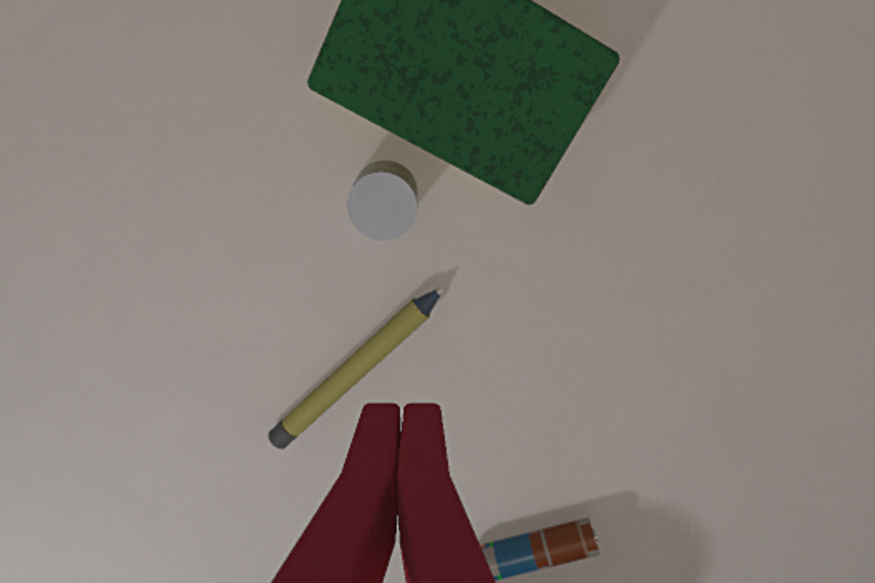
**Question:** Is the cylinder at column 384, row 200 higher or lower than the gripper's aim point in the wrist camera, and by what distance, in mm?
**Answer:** 35 up

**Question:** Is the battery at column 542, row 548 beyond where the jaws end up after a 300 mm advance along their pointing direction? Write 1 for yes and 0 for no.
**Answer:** 0

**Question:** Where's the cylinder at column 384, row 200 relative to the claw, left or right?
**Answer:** left

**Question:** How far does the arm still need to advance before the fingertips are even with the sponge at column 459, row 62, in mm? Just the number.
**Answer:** 116

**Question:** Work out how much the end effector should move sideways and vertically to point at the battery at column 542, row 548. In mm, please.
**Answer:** 68 right, then 168 down

